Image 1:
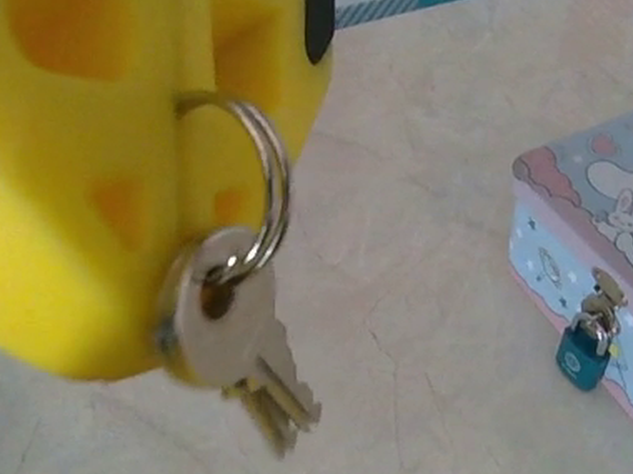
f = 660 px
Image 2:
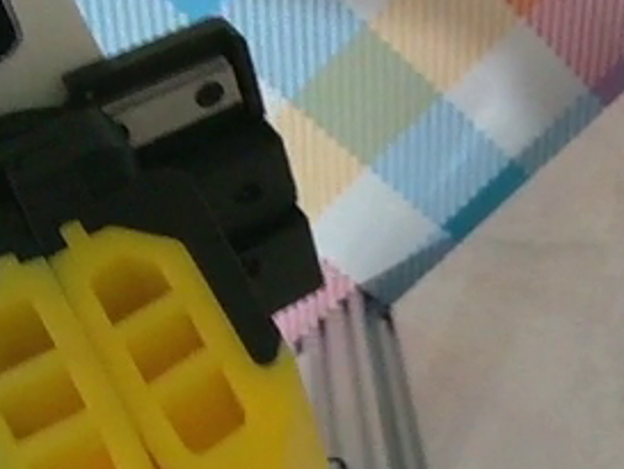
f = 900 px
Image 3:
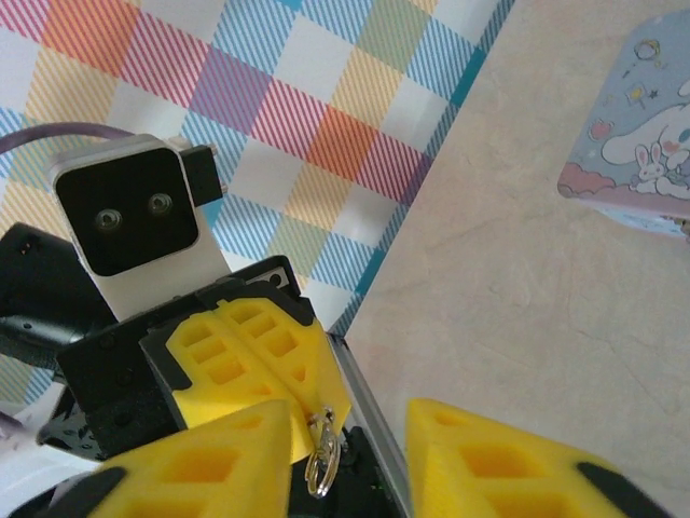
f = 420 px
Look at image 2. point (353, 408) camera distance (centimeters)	68
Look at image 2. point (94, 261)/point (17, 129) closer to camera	point (94, 261)
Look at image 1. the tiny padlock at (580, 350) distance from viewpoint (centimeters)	30
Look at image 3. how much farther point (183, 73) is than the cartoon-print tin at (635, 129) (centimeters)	28
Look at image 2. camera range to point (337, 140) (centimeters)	73
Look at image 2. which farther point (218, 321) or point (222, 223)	point (222, 223)
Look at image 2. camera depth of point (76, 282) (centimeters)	15
